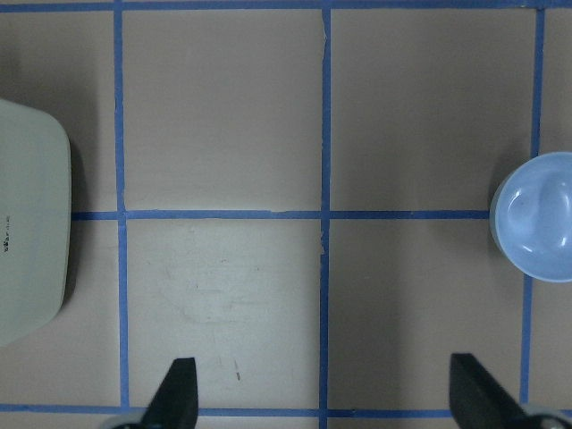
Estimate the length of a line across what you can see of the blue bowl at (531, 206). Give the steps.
Physical size ~ 11.9 cm
Edges: (530, 160), (530, 275)
Size in pixels = 275 - 160 = 115 px
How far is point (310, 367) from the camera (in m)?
0.496
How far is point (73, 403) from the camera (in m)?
0.503
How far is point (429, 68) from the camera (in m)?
0.474
